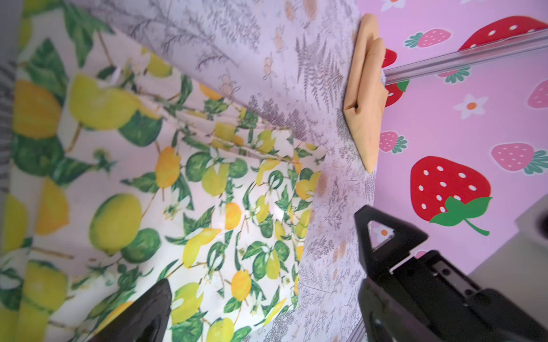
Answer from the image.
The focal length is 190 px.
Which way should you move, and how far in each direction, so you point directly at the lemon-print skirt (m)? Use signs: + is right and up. (-0.058, +0.038)
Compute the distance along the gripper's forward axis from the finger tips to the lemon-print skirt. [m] 0.028
